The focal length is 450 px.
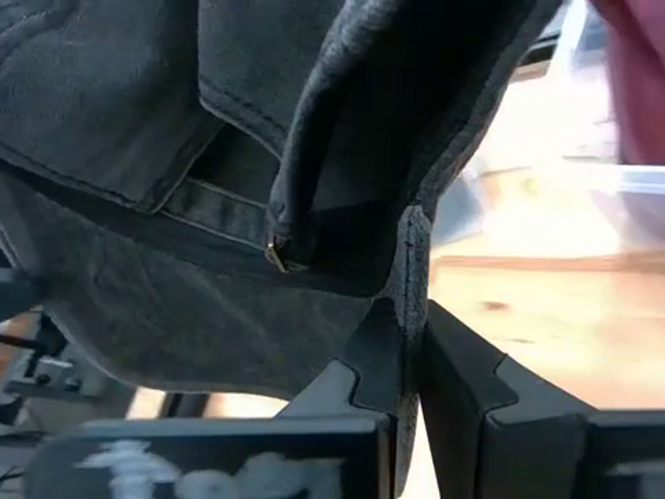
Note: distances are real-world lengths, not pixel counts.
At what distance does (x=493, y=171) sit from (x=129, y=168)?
15.17 inches

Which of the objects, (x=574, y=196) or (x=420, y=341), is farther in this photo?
(x=574, y=196)

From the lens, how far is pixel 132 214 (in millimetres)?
171

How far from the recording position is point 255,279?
163 mm

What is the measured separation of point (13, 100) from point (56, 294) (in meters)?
0.071

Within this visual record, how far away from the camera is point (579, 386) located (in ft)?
1.072

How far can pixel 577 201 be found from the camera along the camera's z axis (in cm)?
38.5

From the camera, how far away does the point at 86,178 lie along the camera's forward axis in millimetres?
160

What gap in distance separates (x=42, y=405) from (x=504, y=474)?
10.380 ft

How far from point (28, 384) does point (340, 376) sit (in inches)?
123.48

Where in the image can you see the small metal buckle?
(275,252)

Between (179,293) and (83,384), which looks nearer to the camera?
(179,293)

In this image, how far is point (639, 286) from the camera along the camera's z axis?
1.069 ft

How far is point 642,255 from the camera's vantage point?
0.332m

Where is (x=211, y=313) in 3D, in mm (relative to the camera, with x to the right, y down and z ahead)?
(-45, 24, 175)

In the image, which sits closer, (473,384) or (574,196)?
(473,384)

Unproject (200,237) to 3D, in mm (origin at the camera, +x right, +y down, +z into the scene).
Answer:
(-48, -4, 170)

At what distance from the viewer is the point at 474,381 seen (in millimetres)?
65
